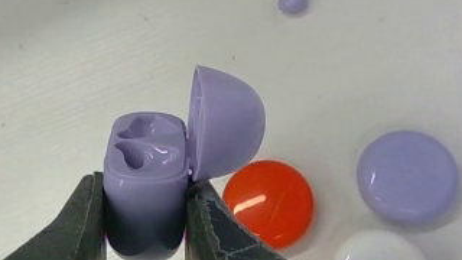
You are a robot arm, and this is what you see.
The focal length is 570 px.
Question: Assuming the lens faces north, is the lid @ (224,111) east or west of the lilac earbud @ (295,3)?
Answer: West

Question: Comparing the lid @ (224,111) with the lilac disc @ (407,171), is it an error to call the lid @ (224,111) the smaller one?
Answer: No

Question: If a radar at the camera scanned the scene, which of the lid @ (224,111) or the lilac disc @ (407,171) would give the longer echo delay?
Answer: The lilac disc

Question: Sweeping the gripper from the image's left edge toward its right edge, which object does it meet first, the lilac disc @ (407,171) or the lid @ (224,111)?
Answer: The lid

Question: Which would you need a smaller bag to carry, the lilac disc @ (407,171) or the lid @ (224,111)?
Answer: The lid

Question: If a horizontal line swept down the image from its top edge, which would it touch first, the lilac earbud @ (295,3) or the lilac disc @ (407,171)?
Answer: The lilac earbud

